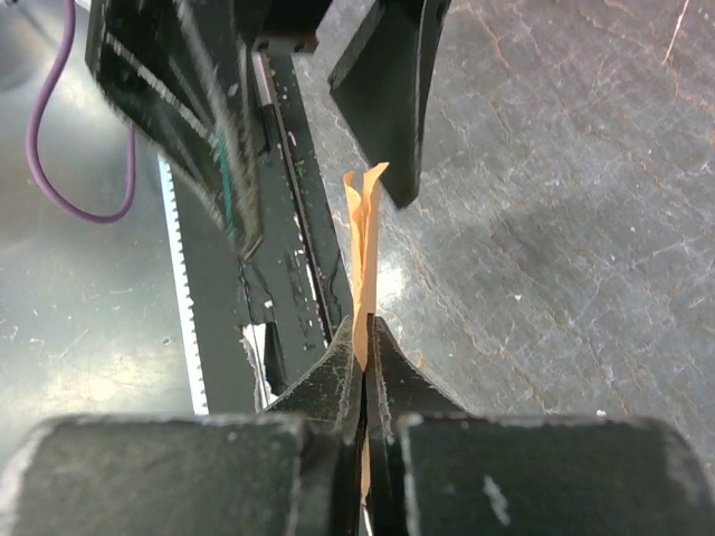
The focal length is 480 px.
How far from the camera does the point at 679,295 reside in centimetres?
32.7

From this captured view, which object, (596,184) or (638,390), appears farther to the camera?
(596,184)

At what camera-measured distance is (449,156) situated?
40.0 centimetres

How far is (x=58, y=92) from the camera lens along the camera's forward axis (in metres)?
0.551

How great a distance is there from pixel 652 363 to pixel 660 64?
9.18 inches

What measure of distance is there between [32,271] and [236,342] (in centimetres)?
25.3

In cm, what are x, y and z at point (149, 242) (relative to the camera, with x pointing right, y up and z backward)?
(-19.8, 2.4, -46.4)

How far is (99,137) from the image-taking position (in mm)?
516

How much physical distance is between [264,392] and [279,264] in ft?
0.355

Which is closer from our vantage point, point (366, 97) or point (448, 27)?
point (366, 97)

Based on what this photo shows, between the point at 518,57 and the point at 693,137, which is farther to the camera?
the point at 518,57

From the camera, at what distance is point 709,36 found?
1.189 ft

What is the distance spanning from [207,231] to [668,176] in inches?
15.04

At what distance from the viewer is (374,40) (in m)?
0.204

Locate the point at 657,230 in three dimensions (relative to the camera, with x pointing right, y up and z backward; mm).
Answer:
(218, 27, -341)

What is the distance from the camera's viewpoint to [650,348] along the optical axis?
12.77 inches

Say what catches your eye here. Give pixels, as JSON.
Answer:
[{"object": "filter", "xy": [361, 246]}]

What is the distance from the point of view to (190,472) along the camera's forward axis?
32 millimetres
